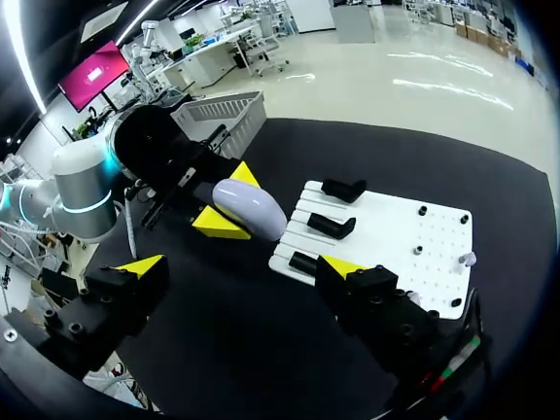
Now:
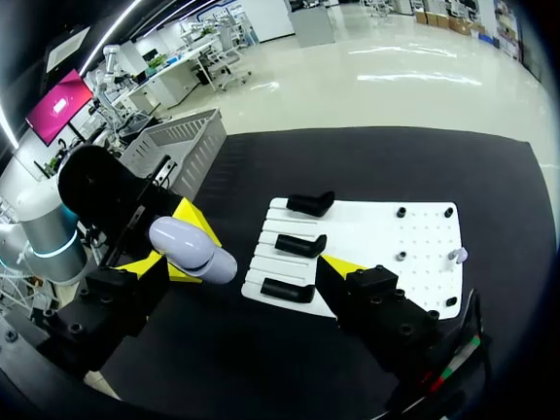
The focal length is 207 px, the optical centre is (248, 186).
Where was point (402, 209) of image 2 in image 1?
[424, 208]
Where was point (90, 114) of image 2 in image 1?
[122, 86]
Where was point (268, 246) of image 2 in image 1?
[300, 224]
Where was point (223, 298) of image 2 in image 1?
[249, 269]
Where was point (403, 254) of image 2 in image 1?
[420, 248]
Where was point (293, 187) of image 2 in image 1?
[328, 172]
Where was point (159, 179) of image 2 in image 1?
[214, 145]
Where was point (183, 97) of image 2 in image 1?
[218, 78]
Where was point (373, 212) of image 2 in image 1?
[398, 206]
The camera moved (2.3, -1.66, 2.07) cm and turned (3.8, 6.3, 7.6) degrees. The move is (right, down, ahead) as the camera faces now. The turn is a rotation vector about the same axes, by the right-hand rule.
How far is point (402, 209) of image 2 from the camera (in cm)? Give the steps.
Match in image 1: (424, 208)
Lens distortion: too large to triangulate
Depth by eye ≈ 21.4 cm
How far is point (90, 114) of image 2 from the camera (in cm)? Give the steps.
Match in image 1: (122, 86)
Lens distortion: too large to triangulate
Depth by eye ≈ 387.0 cm
